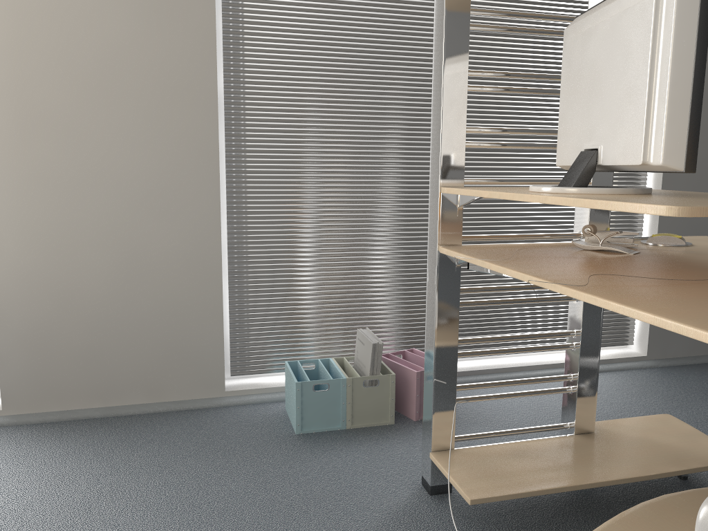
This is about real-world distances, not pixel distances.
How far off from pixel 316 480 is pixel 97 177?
51.5 inches

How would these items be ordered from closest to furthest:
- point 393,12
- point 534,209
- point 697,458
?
point 697,458, point 393,12, point 534,209

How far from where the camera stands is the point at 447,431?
1.76 m

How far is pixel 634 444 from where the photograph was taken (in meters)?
1.81

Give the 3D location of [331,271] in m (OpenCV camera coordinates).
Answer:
(-0.09, 0.02, 2.56)

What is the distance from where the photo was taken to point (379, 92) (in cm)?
249

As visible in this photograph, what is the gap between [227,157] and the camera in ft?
7.79

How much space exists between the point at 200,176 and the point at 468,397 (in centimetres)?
126

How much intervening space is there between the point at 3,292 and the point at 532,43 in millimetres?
2311

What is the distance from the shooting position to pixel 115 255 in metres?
2.26

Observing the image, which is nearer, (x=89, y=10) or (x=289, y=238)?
(x=89, y=10)

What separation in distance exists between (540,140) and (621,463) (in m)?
1.51

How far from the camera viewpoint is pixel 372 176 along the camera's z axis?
254cm

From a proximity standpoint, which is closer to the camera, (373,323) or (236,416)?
(236,416)

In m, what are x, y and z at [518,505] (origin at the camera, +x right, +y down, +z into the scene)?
(0.46, 0.68, 1.73)

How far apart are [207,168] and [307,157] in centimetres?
40

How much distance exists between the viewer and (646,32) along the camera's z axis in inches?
42.8

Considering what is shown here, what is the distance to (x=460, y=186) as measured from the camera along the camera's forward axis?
1650 mm

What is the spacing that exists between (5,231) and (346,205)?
49.5 inches

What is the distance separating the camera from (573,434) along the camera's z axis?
188 cm

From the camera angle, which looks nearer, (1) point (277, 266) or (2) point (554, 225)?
(1) point (277, 266)

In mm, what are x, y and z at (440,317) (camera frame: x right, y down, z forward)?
(238, 144, 1695)

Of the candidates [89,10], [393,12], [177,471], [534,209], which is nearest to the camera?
[177,471]
